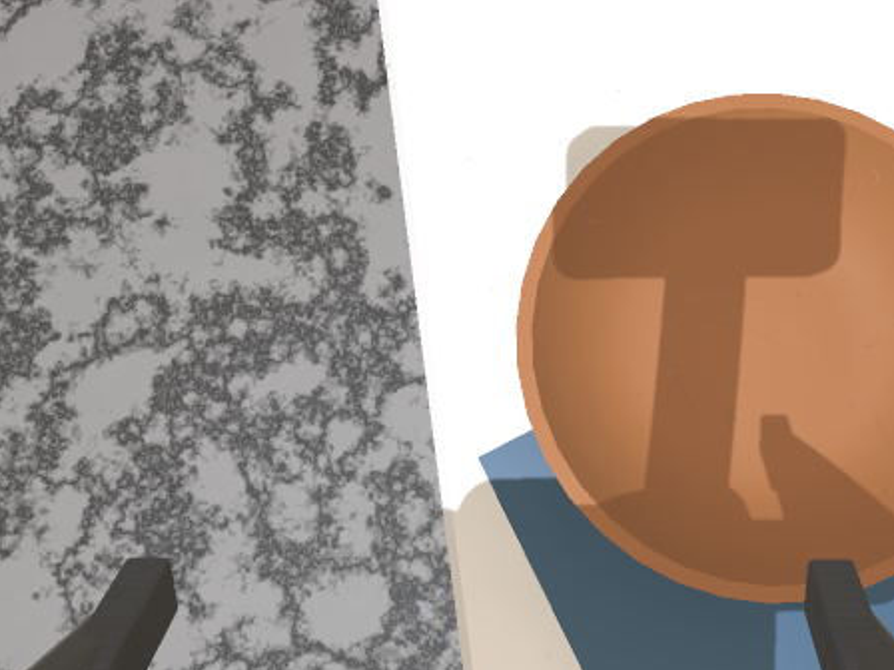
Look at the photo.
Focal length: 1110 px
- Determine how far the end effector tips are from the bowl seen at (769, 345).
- About 0.116 metres straight-line.
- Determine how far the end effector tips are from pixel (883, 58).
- About 0.166 metres straight-line.
